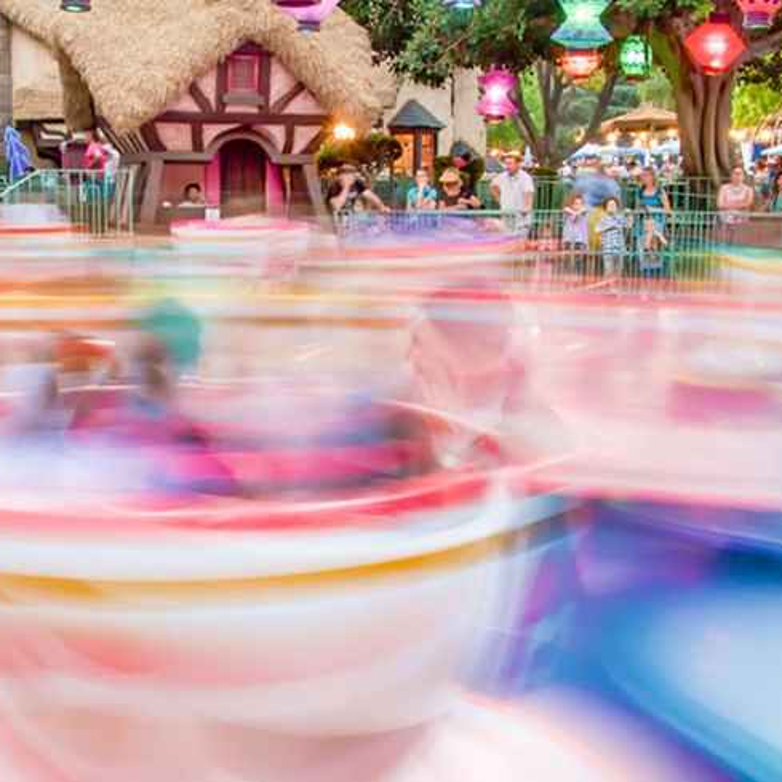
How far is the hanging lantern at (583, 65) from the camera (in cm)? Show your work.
Opposite edges: (558, 62), (601, 62)
Physical size ≈ 38.1 cm
Apparent size = 601 - 558 = 43 px
Focal length ≈ 1520 px
Distance = focal length × physical size / apparent size = 1520 × 38.1 / 43 = 1346.8 cm
